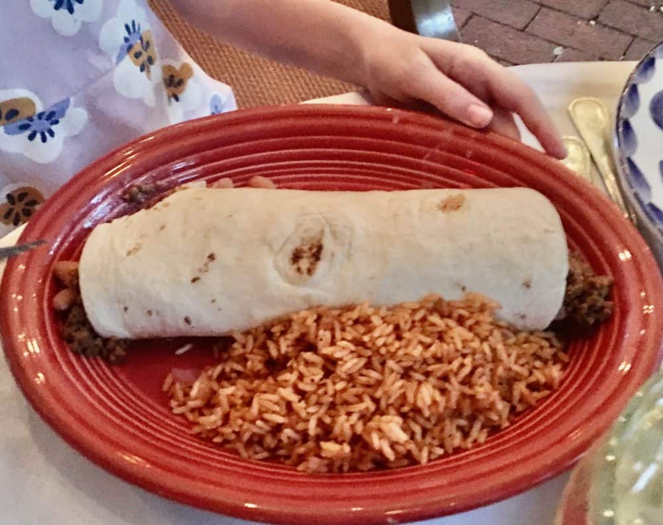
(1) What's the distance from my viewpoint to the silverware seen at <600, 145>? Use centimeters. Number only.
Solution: 51.9
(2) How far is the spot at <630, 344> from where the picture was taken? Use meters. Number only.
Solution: 0.432
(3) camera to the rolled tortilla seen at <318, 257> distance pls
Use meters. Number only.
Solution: 0.468
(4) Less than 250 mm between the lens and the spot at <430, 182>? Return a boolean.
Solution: False
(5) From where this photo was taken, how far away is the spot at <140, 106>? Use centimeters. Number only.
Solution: 56.4
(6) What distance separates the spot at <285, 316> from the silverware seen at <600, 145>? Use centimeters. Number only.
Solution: 18.3
